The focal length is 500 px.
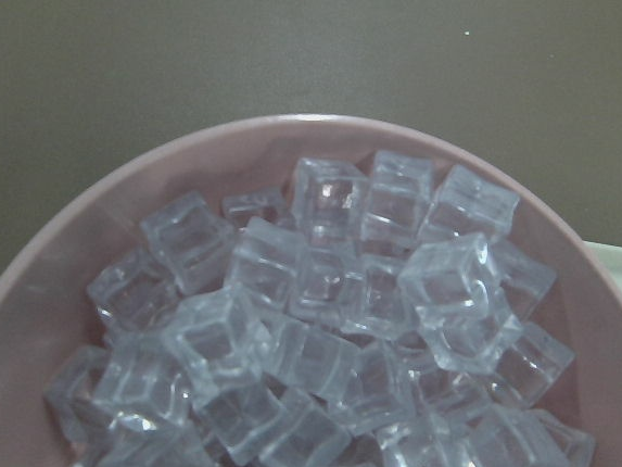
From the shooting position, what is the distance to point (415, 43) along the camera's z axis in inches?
12.59

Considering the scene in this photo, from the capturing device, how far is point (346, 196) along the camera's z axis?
170 millimetres

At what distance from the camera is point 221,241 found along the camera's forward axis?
0.531 ft

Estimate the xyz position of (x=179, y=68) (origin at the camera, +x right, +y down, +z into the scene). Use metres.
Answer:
(-0.072, -0.090, 0.273)

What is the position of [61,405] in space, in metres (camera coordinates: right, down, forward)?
(-0.077, 0.053, 0.153)

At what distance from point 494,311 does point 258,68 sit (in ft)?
0.628

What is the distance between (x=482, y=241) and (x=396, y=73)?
0.177 meters

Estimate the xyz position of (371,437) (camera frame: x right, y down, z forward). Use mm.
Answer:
(20, 67, 166)

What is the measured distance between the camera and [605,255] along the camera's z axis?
28.8cm

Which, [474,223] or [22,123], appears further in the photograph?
[22,123]

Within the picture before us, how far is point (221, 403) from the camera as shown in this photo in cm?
14.8

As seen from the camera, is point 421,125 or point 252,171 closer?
point 252,171

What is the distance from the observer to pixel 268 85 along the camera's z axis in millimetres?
283

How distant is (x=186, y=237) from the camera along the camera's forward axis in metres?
0.162

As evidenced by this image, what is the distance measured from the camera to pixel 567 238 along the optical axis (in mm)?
167

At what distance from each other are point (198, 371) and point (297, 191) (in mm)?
67

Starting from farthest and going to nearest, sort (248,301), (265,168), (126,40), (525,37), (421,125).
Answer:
(525,37) → (421,125) → (126,40) → (265,168) → (248,301)

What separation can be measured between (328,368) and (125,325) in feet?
0.219

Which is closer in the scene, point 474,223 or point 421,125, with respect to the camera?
point 474,223

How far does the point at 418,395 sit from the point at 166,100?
0.193 meters

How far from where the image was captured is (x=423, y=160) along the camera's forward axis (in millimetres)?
170

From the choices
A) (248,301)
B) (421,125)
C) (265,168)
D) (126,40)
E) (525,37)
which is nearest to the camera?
(248,301)

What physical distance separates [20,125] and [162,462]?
180mm
